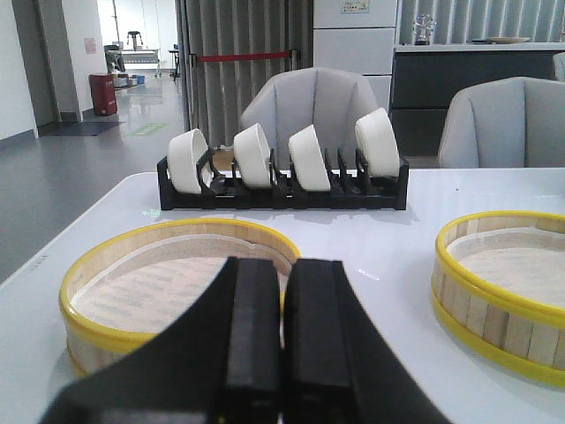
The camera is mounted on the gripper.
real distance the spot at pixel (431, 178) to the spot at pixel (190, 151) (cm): 46.9
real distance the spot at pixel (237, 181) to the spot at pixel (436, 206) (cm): 33.7
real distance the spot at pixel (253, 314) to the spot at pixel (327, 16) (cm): 321.4
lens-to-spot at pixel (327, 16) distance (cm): 303.3
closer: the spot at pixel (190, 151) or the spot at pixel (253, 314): spot at pixel (253, 314)
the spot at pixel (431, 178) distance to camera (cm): 85.2
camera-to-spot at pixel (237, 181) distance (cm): 75.1
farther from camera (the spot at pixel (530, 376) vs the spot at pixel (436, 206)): spot at pixel (436, 206)
